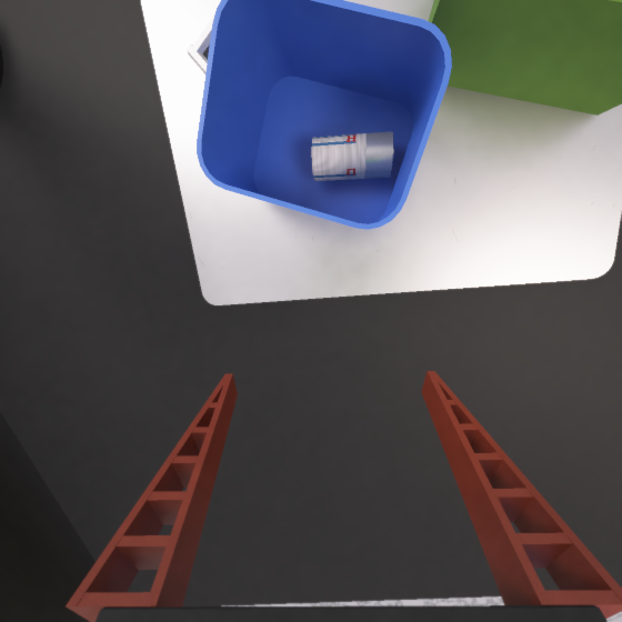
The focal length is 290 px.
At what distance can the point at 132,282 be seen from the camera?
26.1 centimetres

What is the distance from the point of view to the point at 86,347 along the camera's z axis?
0.289 metres

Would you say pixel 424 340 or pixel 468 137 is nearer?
pixel 468 137

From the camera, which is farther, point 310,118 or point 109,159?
point 109,159

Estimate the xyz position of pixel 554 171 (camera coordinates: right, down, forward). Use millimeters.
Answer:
(158, -90, 188)

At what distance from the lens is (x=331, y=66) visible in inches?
6.59

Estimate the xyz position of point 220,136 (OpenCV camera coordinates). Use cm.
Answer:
(-4.9, -9.5, 15.7)

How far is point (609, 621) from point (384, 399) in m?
2.206

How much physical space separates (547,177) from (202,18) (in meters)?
0.252

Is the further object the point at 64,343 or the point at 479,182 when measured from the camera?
the point at 64,343

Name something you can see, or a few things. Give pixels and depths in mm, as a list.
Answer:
- bin (318, 90): 194 mm
- battery (352, 157): 178 mm
- hex key (201, 47): 196 mm

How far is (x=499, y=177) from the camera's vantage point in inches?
7.63

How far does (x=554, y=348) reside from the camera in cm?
21.9

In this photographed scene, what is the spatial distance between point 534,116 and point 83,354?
16.48 inches

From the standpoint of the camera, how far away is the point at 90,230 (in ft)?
0.832

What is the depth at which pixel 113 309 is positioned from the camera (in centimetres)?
27.2

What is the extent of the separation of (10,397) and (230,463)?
0.856 feet

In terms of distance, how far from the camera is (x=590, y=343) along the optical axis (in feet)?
0.704
